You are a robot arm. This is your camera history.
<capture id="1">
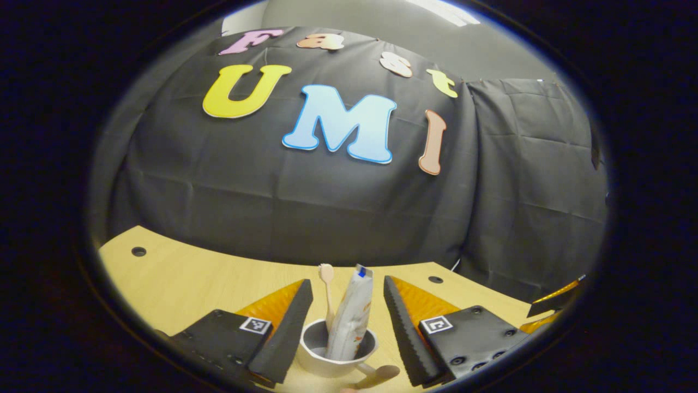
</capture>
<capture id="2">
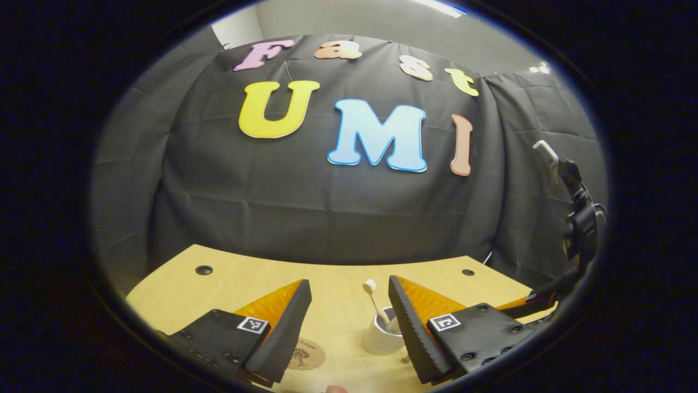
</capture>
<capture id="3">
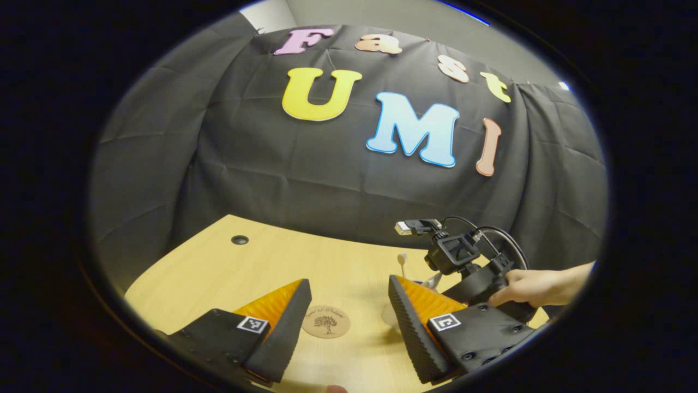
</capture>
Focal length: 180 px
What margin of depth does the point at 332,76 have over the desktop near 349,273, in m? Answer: ~0.193 meters
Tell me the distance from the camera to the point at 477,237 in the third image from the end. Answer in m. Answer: ~0.855 meters
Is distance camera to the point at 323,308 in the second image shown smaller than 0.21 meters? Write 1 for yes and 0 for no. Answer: 0
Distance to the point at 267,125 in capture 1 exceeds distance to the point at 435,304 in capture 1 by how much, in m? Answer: ~0.492 meters
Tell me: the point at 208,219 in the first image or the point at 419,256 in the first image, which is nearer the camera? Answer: the point at 208,219 in the first image
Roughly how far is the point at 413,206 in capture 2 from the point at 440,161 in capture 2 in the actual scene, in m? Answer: ~0.293 meters
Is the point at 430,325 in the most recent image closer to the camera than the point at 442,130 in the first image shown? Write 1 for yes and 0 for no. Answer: 1
